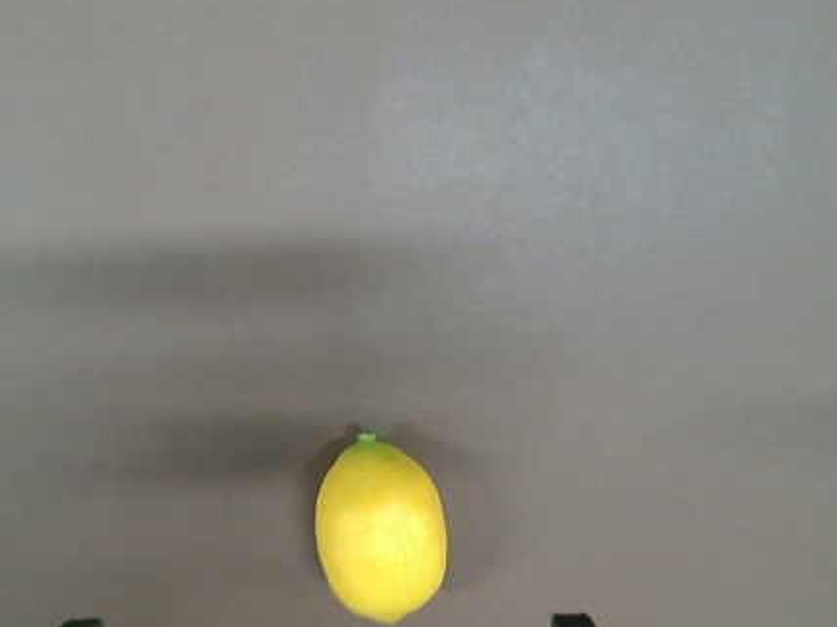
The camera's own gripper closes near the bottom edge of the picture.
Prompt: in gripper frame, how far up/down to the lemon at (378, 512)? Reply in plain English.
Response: In the gripper's own frame, the vertical correction needed to align with the lemon at (378, 512) is 0.039 meters down.

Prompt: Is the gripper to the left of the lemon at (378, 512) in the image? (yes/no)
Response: yes

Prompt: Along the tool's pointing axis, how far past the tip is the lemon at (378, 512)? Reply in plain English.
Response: The forward distance from the fingertips along the approach axis to the lemon at (378, 512) is 0.191 meters.

